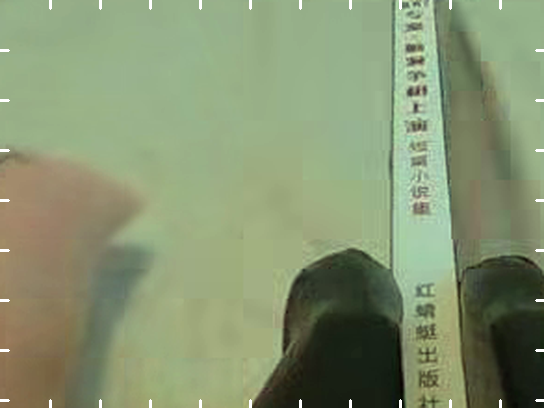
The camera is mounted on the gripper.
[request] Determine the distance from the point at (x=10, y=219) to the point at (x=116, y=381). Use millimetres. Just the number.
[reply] 93
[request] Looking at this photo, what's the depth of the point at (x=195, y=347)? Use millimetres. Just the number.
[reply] 365
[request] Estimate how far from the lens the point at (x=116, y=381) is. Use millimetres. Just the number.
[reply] 353
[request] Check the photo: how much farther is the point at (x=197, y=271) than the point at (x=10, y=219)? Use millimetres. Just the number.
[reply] 109
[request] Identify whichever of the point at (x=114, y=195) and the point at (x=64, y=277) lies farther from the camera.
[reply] point at (x=114, y=195)
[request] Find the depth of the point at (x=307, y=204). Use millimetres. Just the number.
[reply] 455
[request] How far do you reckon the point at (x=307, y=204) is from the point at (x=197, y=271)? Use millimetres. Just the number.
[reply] 81
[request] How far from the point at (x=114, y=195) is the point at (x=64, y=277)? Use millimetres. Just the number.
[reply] 80
